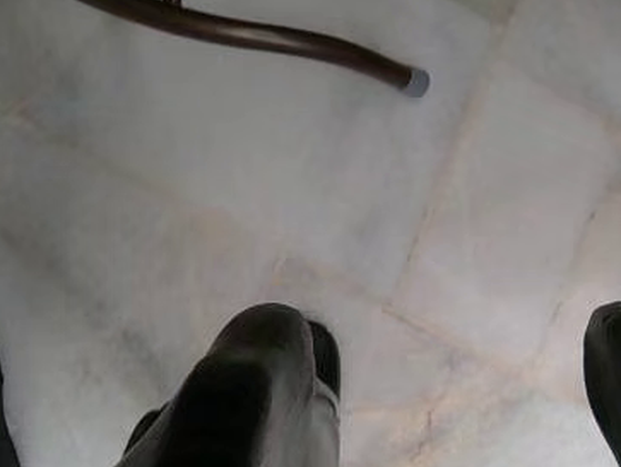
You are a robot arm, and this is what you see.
Determine whether the pale tiled floor @ (553, 96) is positioned at a distance of less than 100 centimetres from the camera.
a: Yes
b: No
a

How much distance separates the camera from point (532, 48)?
a: 31.8 centimetres
b: 65.1 centimetres
b

110 centimetres: is point (201, 245) farther than that from the camera?
a: Yes
b: No
b

Tell me how far into the scene point (137, 100) sits, measured from the camera.
a: 109.3 centimetres
b: 65.6 centimetres
c: 303.4 centimetres
d: 182.1 centimetres
b

I want to know how far point (567, 168) is from the camera.
a: 103.8 centimetres
b: 168.6 centimetres
c: 273.8 centimetres
d: 63.9 centimetres
d

